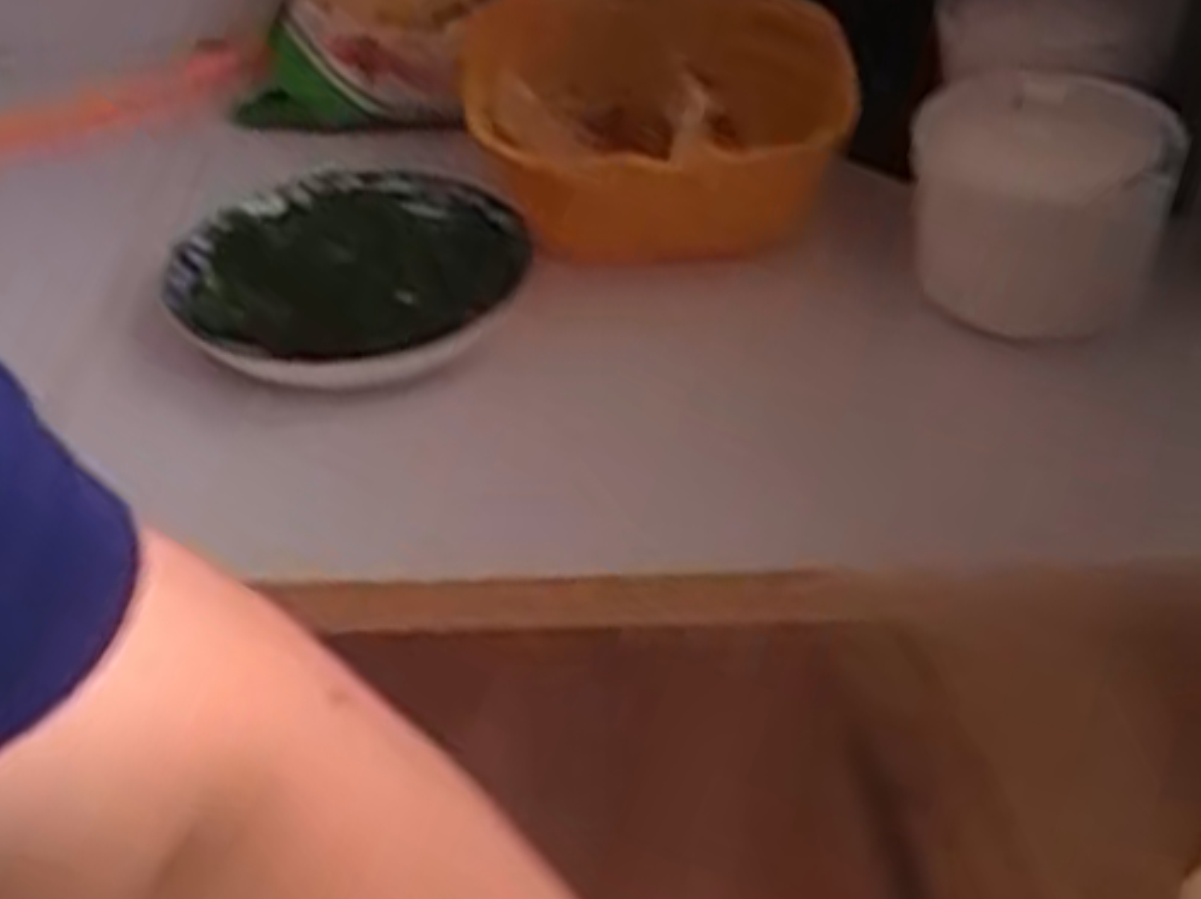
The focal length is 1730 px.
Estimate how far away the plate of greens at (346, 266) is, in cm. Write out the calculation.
Endpoints: (162, 275), (528, 275)
Real size ≈ 18.5 cm
Apparent size = 528 - 162 = 366 px
Distance = focal length × real size / apparent size = 1730 × 18.5 / 366 = 87.4 cm
